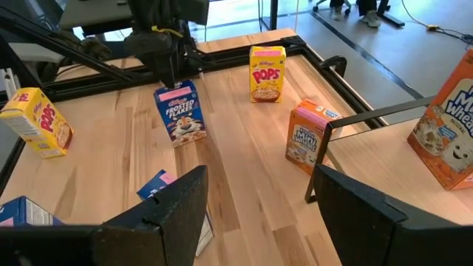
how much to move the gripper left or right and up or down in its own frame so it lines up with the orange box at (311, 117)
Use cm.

It's 9.4 centimetres right and 4.8 centimetres down in the gripper's frame.

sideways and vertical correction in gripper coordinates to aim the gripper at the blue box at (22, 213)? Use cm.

To line the gripper up with the blue box at (22, 213) in its own frame, it should move 26.6 centimetres left and 12.9 centimetres down.

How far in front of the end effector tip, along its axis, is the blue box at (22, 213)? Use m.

Looks like 0.131 metres.

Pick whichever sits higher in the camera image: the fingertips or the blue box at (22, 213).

In the camera image, the fingertips appear higher than the blue box at (22, 213).

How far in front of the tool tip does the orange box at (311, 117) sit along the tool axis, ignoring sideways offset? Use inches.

9.9 inches more.

